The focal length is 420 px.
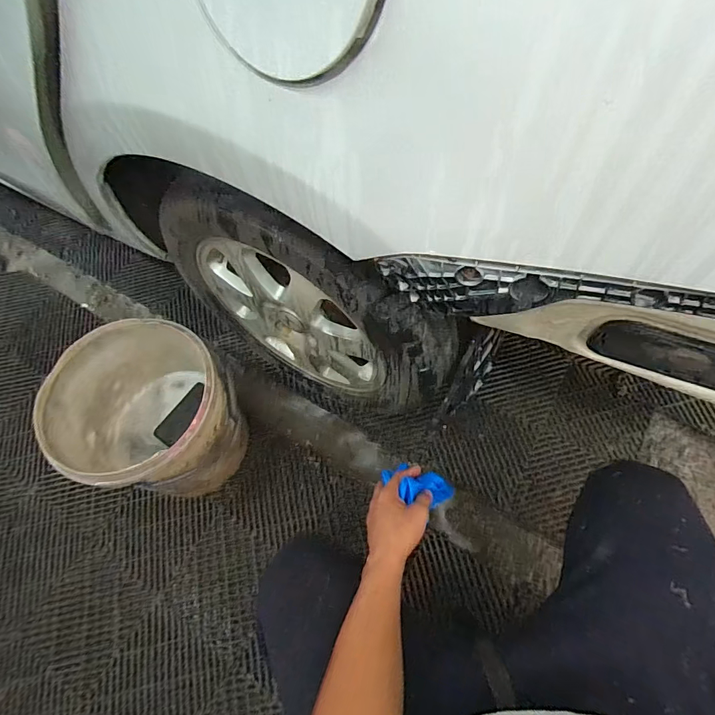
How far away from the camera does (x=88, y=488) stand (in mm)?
913

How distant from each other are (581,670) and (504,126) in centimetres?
57.4

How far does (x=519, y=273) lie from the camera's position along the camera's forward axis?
1.249 ft

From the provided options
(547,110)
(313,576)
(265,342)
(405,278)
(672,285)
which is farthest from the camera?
(265,342)

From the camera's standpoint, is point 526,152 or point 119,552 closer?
point 526,152

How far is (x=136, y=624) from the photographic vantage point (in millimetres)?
821

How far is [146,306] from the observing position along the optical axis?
1.166 meters

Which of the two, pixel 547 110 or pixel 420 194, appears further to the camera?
pixel 420 194

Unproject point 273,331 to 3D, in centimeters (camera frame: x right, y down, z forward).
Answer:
(-17.1, -5.2, 86.5)

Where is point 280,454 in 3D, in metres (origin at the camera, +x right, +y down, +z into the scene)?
(-0.175, 0.221, 0.963)

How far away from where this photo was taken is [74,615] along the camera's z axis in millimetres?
820

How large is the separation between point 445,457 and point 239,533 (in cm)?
46.9

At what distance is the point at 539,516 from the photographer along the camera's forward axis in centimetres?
87.0

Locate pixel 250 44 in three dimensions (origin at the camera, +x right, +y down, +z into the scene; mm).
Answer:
(-79, -232, 314)

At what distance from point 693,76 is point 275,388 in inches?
37.05

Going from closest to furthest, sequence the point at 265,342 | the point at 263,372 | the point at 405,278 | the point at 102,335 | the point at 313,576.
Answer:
1. the point at 405,278
2. the point at 102,335
3. the point at 313,576
4. the point at 265,342
5. the point at 263,372

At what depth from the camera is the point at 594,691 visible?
1.544 feet

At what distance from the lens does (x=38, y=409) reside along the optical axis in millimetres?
705

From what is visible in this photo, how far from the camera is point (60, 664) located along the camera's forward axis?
2.607ft

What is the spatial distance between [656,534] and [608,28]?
54.6 centimetres

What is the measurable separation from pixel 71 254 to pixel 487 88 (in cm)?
131.4

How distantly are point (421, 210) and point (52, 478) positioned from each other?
98.4 cm

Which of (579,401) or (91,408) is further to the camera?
(579,401)
